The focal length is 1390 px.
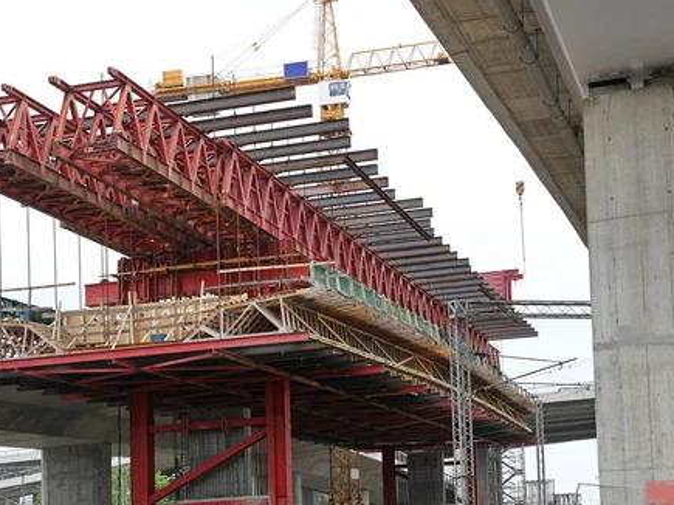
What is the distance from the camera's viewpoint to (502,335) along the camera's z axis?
75792 mm

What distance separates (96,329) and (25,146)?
6.06m

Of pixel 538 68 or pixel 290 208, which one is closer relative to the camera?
pixel 538 68

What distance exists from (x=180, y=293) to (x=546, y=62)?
67.9ft

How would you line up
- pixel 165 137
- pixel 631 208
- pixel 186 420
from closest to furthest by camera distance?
pixel 631 208, pixel 165 137, pixel 186 420

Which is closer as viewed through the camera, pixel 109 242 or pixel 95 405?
pixel 109 242

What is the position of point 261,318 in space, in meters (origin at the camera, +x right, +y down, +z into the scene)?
(-2.10, 1.82, 38.38)

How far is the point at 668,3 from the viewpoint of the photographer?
20.3m

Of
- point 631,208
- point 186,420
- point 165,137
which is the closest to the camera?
point 631,208

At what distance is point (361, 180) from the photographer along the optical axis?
150 ft

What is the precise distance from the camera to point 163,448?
68.3 metres

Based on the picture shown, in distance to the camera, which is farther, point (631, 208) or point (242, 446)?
point (242, 446)

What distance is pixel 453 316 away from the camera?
135ft

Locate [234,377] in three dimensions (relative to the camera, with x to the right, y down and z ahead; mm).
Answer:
(-3141, 3831, 42560)

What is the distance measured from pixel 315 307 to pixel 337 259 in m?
11.0

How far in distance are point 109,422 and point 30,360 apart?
17.2 m

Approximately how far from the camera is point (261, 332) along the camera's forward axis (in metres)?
38.4

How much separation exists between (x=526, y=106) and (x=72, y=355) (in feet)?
50.6

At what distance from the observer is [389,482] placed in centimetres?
7508

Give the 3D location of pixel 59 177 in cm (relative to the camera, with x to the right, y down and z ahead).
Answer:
(-746, -202, 3712)

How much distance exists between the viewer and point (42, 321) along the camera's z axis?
42.0 meters

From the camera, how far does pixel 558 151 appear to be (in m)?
33.4

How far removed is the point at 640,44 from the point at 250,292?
77.4ft
